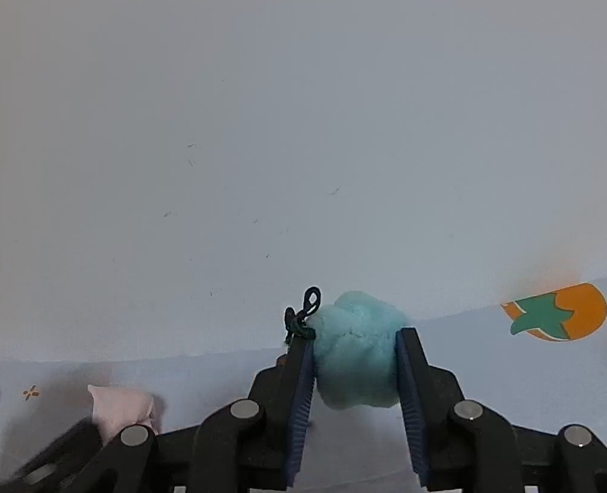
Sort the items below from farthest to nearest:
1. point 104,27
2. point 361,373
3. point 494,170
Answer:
point 494,170
point 104,27
point 361,373

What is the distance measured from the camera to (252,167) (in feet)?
0.641

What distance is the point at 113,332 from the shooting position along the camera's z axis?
9.93 inches

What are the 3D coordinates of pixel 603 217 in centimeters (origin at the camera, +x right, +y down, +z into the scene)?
(22.0, -2.3, 20.5)

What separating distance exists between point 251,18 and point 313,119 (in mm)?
64

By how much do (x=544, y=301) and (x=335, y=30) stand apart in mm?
233

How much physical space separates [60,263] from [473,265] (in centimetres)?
28.9

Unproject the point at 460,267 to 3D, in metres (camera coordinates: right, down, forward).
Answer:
(0.103, 0.014, 0.225)

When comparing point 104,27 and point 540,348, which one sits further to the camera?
point 540,348

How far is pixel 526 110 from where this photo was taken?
0.174m

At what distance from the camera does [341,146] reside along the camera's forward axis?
190 millimetres

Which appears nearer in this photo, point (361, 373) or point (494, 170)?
point (361, 373)

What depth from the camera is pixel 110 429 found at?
0.189 metres

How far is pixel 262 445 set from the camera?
0.073m

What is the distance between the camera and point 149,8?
152mm

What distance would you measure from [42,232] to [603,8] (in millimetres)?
401

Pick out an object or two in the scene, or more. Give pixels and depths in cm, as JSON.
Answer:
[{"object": "teal fluffy pompom", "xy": [358, 350], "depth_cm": 10.8}]

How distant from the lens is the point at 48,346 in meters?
0.262
